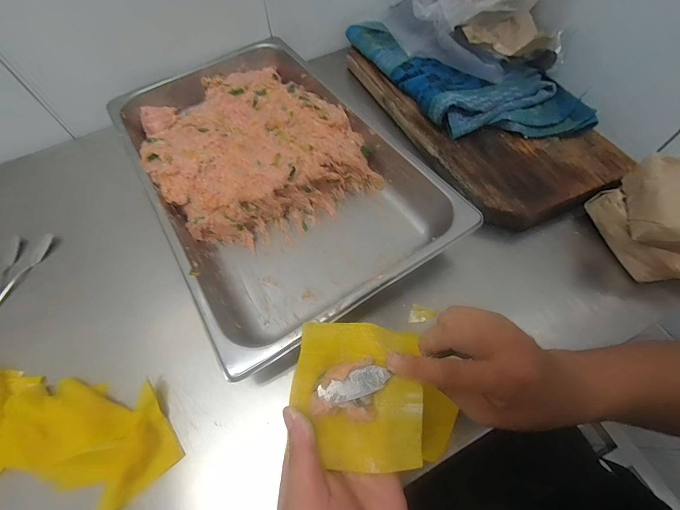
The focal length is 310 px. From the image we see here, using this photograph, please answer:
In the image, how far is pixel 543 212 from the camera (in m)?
0.407

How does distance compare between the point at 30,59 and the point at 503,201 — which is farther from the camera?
the point at 30,59

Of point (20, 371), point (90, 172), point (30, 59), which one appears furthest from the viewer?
point (90, 172)

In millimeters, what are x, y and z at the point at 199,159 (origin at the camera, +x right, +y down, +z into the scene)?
(-189, -129, 416)

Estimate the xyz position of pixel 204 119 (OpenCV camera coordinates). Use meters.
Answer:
(-0.205, -0.205, 0.471)

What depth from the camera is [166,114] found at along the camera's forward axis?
0.525 meters

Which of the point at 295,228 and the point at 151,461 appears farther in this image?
the point at 295,228

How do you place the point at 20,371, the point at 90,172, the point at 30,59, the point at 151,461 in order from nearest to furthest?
the point at 151,461
the point at 20,371
the point at 30,59
the point at 90,172

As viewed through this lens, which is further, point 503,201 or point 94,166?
point 94,166

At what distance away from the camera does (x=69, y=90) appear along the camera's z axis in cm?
53.4

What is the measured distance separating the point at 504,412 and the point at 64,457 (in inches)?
15.50

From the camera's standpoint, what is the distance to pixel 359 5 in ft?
2.078

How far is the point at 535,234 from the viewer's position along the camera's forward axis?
16.39 inches

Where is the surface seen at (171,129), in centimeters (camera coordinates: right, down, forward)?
(-23.6, -17.6, 43.4)

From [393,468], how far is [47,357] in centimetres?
42.5

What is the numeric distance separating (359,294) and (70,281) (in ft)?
1.387

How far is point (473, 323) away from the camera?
22.0cm

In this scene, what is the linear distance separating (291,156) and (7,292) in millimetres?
430

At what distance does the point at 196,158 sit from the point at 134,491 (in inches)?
14.80

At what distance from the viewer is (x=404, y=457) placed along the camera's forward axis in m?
0.216

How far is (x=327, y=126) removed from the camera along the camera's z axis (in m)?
0.446

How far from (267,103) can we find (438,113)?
26.2 cm

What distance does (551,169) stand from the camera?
1.412 ft
